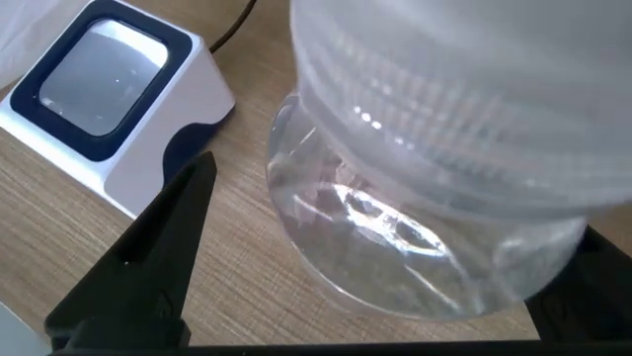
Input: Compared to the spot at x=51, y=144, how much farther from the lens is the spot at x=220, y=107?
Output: about 4.7 cm
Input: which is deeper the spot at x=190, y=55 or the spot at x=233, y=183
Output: the spot at x=233, y=183
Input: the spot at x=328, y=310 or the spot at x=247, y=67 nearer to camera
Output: the spot at x=328, y=310
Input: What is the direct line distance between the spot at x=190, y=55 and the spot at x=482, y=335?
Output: about 24.3 cm
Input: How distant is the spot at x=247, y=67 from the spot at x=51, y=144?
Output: about 15.0 cm
